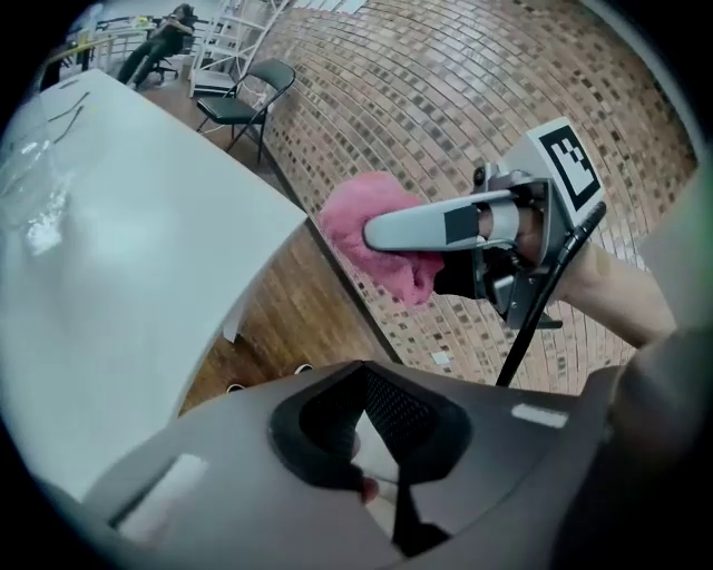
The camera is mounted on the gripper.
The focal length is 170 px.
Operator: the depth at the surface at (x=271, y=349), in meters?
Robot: 0.725 meters
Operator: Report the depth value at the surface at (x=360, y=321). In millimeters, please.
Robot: 1165 millimeters
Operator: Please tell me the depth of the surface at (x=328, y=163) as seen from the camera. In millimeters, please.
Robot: 913 millimeters
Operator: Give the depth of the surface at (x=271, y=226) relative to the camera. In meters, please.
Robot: 0.154 meters
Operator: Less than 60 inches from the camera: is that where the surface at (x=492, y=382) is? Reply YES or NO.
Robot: YES
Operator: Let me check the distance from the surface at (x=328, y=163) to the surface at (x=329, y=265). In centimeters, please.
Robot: 68.0 centimeters
